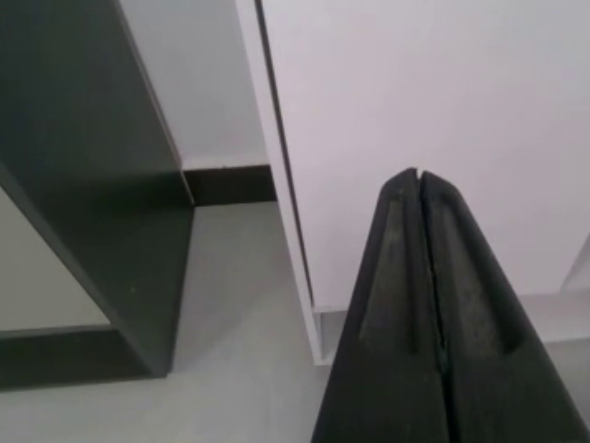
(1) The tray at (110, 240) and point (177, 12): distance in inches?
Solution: tray not found
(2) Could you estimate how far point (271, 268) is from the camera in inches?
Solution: 27 inches
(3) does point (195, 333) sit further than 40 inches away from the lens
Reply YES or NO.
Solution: NO
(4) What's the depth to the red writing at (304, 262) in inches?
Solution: no red writing visible
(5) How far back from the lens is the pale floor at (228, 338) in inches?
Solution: 25 inches
